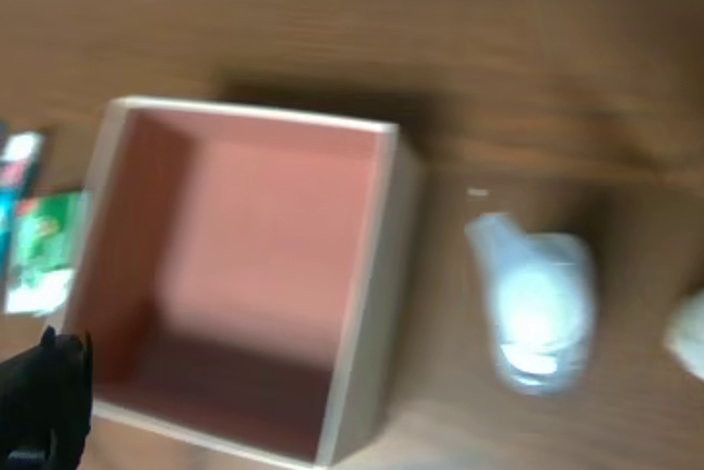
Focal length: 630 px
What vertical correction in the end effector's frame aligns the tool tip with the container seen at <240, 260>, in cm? Go 18.7 cm down.
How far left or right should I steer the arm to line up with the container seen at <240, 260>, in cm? About 11.6 cm to the left.
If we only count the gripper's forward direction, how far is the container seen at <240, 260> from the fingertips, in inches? I'd say 12.4 in.
